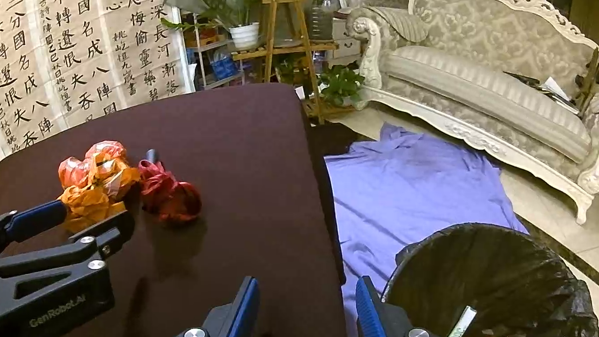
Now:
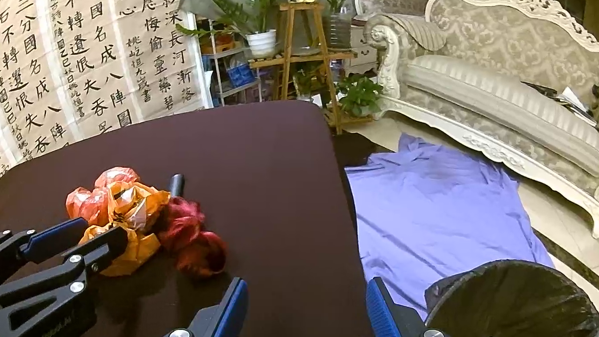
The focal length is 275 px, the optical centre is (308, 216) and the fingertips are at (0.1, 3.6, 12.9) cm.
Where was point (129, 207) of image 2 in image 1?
[107, 175]
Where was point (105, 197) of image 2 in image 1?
[91, 164]
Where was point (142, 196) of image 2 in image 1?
[119, 168]
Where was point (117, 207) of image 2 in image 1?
[98, 173]
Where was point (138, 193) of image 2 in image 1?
[117, 165]
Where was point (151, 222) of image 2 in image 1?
[123, 192]
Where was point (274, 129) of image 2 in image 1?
[250, 107]
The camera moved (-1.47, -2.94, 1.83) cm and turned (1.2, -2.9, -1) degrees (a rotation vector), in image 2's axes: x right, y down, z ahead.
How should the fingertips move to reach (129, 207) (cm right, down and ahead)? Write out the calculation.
In image 1: (107, 175)
Lens distortion: too large to triangulate
Depth ≈ 14.8 cm
Right of the camera ≈ -11.4 cm
Down from the camera ≈ -0.6 cm
From the fingertips = (right, down, depth) − fingertips = (-11.4, -0.6, 14.8) − (0.1, 3.6, 12.9) = (-11.5, -4.2, 1.9) cm
Between the fingers? no
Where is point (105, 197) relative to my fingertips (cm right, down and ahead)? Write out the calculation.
In image 1: (91, 164)
Lens distortion: too large to triangulate
Depth ≈ 16.9 cm
Right of the camera ≈ -15.6 cm
Down from the camera ≈ -1.5 cm
From the fingertips = (right, down, depth) − fingertips = (-15.6, -1.5, 16.9) − (0.1, 3.6, 12.9) = (-15.7, -5.1, 4.0) cm
Between the fingers? no
